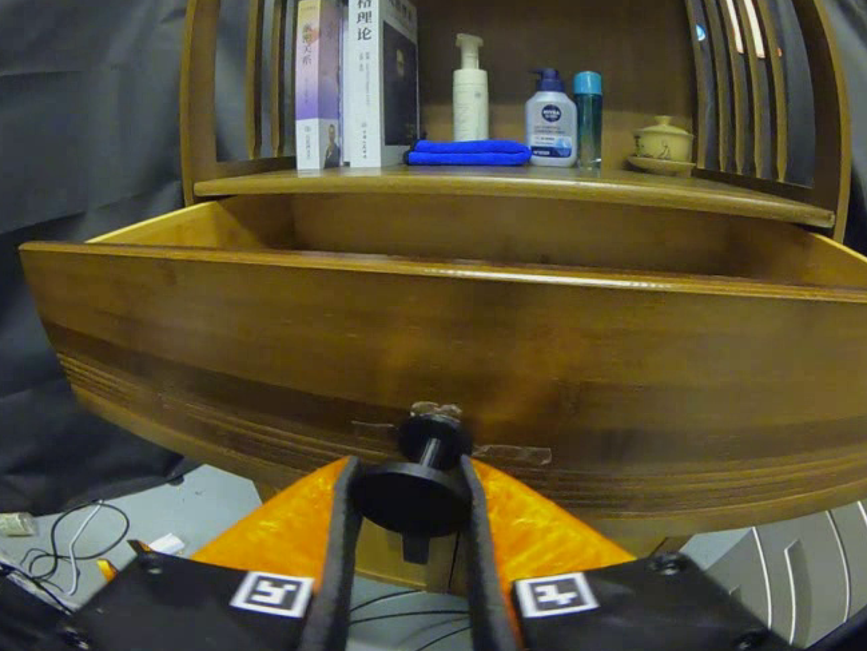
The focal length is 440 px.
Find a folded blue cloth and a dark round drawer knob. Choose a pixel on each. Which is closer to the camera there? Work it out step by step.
Folded blue cloth: at (470, 151), depth ≈ 45.3 cm
Dark round drawer knob: at (417, 488), depth ≈ 11.3 cm
Compare the depths: 11.3 < 45.3
Closer to the camera: dark round drawer knob
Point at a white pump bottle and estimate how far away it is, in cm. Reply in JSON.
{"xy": [470, 88], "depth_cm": 47.8}
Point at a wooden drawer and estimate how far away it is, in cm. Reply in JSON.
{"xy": [488, 354], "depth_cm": 13.6}
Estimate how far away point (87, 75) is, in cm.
59.5
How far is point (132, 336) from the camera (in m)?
0.180
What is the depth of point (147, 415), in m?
0.208
